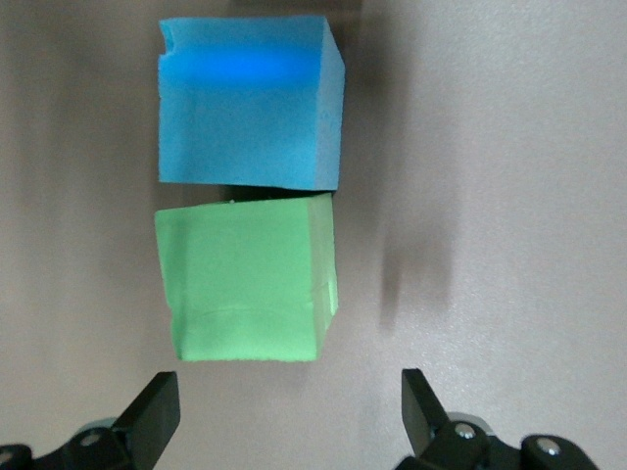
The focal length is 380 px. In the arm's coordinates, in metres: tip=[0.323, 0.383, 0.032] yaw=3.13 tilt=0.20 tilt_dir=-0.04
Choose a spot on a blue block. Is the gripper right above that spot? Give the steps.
Blue block: at (251, 87)
Where the gripper would land: (309, 340)
Error right in the image ≈ -0.006 m
Error up in the image ≈ 0.114 m
Image right, in the arm's axes = (cos(yaw), sin(yaw)) = (cos(3.13), sin(3.13)) = (-1.000, 0.012)
Image up, in the arm's axes = (-sin(yaw), cos(yaw)) = (-0.012, -1.000)
Move = error right × image right + error up × image up = -0.006 × (-1.000, 0.012) + 0.114 × (-0.012, -1.000) = (0.005, -0.114) m
Goal = tip + move = (0.323, 0.383) + (0.005, -0.114) = (0.328, 0.269) m
Distance to move = √(0.005² + (-0.114)²) = 0.114 m
Lined up (within 0.02 m)? 0.114 ≥ 0.02, so no
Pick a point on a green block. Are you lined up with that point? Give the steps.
Green block: at (249, 266)
Where the gripper would land: (309, 340)
Error right in the image ≈ -0.008 m
Error up in the image ≈ 0.051 m
Image right, in the arm's axes = (cos(yaw), sin(yaw)) = (cos(3.13), sin(3.13)) = (-1.000, 0.012)
Image up, in the arm's axes = (-sin(yaw), cos(yaw)) = (-0.012, -1.000)
Move = error right × image right + error up × image up = -0.008 × (-1.000, 0.012) + 0.051 × (-0.012, -1.000) = (0.007, -0.051) m
Goal = tip + move = (0.323, 0.383) + (0.007, -0.051) = (0.330, 0.332) m
Distance to move = √(0.007² + (-0.051)²) = 0.051 m
Lined up (within 0.02 m)? 0.051 ≥ 0.02, so no
